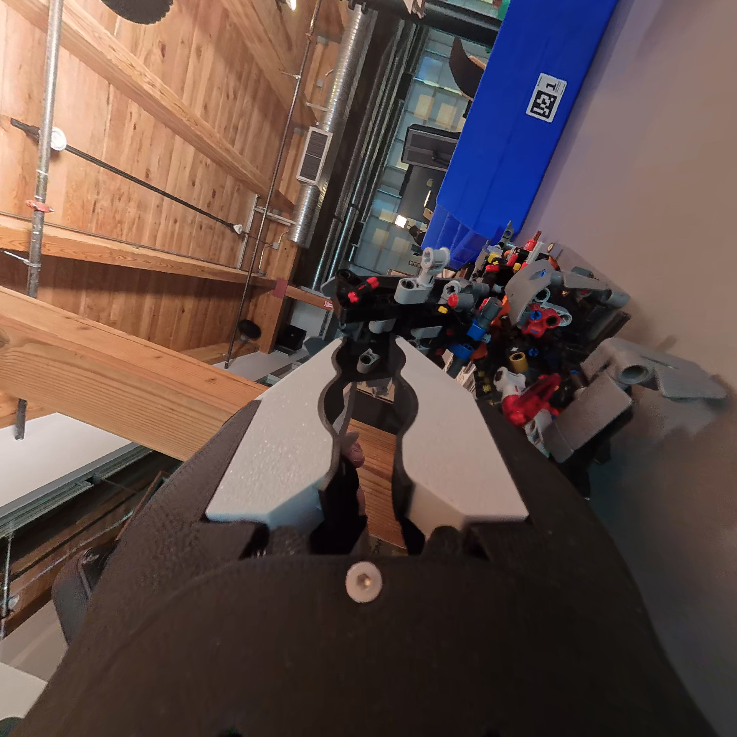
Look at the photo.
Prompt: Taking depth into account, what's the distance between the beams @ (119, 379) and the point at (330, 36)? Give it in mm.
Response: 6301mm

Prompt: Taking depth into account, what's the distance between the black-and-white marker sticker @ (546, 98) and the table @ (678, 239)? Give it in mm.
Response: 315mm

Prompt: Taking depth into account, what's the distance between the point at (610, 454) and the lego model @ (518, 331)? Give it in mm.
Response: 65mm

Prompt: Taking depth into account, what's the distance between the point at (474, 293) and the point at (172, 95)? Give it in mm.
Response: 3401mm

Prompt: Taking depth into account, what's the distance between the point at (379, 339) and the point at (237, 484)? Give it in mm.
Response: 92mm

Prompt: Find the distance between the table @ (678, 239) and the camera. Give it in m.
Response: 0.129m

